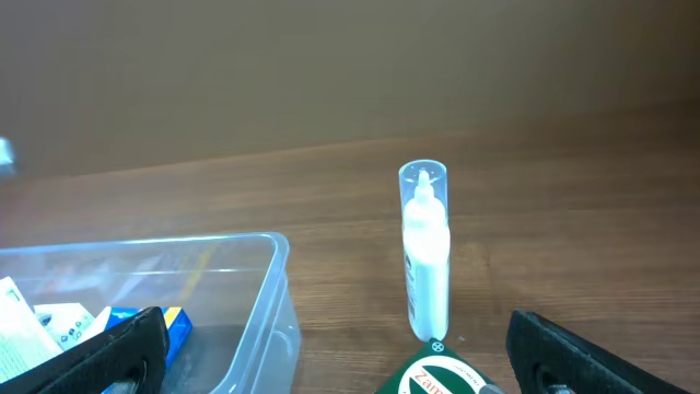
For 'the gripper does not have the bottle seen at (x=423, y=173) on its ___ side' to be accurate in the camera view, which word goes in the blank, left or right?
Left
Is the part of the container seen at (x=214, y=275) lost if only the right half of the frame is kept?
Yes
